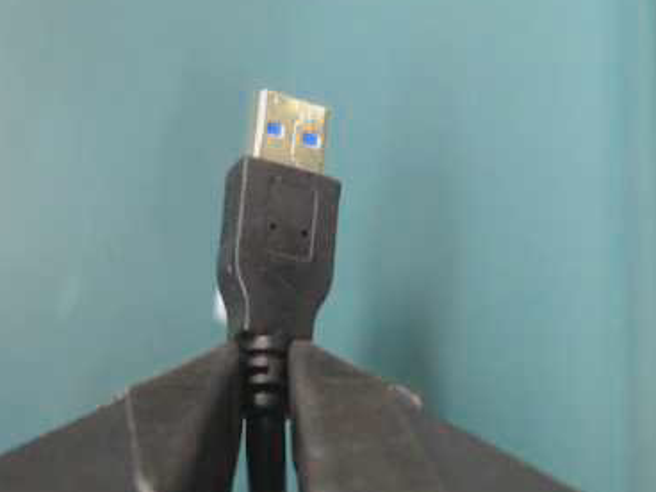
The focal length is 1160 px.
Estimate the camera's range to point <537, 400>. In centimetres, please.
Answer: 20 centimetres
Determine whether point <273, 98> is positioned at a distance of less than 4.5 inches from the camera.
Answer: no
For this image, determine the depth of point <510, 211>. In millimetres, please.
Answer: 218 millimetres
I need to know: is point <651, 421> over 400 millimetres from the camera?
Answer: no
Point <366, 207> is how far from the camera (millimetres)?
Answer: 212 millimetres
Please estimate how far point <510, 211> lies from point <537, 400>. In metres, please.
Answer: 0.04 metres
